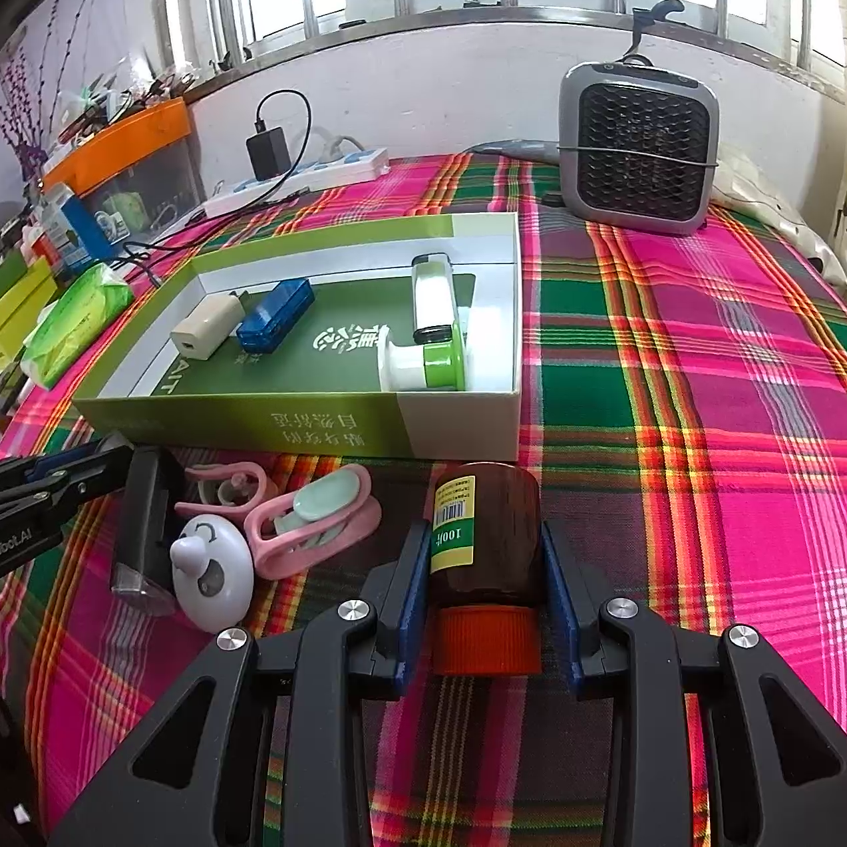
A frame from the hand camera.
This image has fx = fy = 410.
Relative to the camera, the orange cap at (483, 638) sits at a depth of 89 millimeters.
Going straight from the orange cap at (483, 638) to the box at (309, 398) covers 90 millimeters.
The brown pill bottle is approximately 29 millimeters in width.
